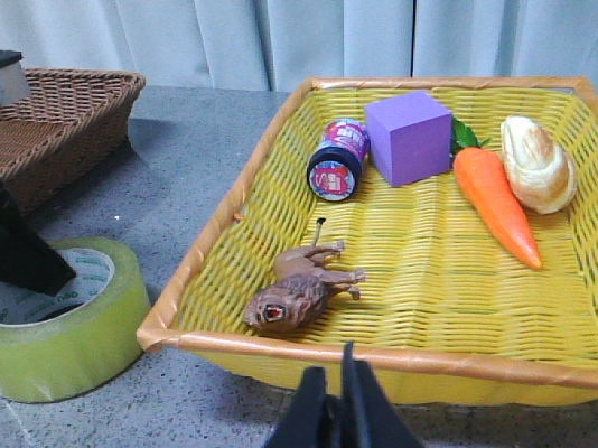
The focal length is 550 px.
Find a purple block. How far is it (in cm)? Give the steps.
Pixel: (410, 123)
Edges: (401, 96), (422, 178)
Size in pixels = √((422 − 401)² + (178 − 96)²) = 85 px
True size ≈ 7.9 cm
Distance from the camera = focal length × true size / size in pixels = 550 × 7.9 / 85 = 51.1 cm
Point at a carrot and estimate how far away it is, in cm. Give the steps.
Pixel: (479, 168)
Edges: (482, 217), (517, 201)
Size in pixels = √((517 − 482)² + (217 − 201)²) = 38 px
True size ≈ 2.9 cm
Distance from the camera = focal length × true size / size in pixels = 550 × 2.9 / 38 = 42.0 cm
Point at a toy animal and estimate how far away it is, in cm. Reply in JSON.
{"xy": [295, 301], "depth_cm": 33.7}
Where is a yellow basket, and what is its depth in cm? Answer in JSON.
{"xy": [455, 324], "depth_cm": 36.2}
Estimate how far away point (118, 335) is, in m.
0.356
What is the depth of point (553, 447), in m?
0.299
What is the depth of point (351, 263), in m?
0.423
